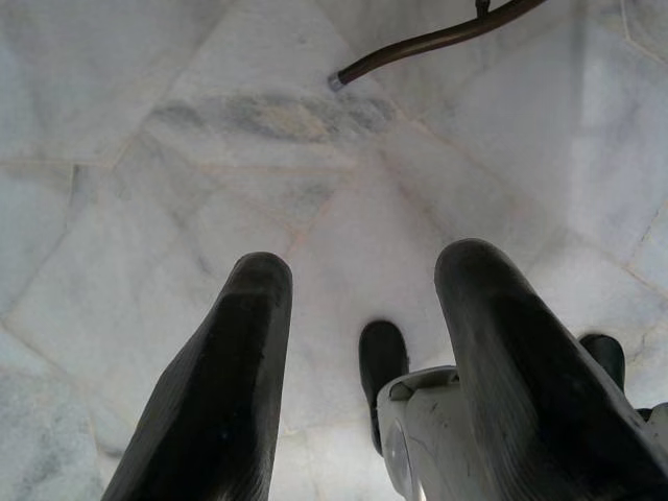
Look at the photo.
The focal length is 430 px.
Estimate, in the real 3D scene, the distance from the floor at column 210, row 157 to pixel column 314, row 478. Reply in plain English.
About 20.2 in, straight-line.

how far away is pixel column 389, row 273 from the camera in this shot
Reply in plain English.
Somewhere near 25.2 in.

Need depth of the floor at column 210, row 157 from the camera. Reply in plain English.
I'd estimate 26.2 in.

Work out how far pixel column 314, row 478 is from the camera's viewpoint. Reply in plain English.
The camera is 24.5 in from pixel column 314, row 478.

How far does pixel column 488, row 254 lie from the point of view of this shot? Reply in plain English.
Somewhere near 3.7 in.

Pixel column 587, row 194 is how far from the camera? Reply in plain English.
The camera is 25.2 in from pixel column 587, row 194.

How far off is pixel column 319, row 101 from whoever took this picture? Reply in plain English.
Pixel column 319, row 101 sits about 26.1 in away.

